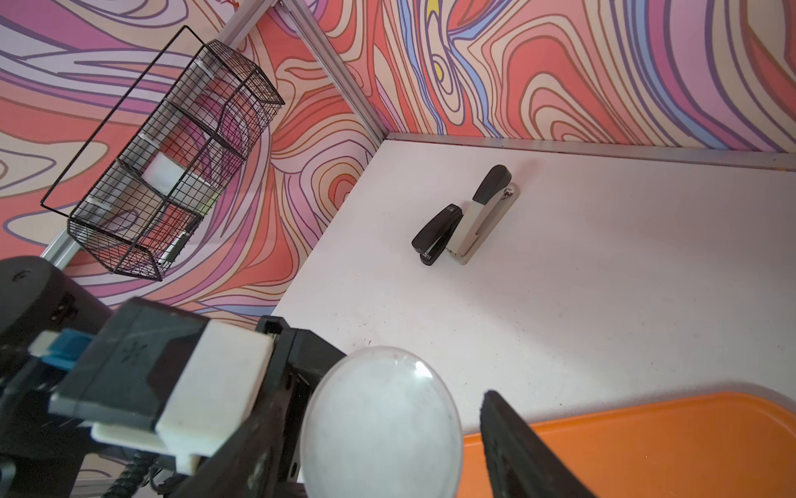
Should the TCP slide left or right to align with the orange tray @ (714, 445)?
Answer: right
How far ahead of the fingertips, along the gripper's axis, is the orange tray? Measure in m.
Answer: 0.084 m
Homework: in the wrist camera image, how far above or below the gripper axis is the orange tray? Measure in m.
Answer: 0.160 m down
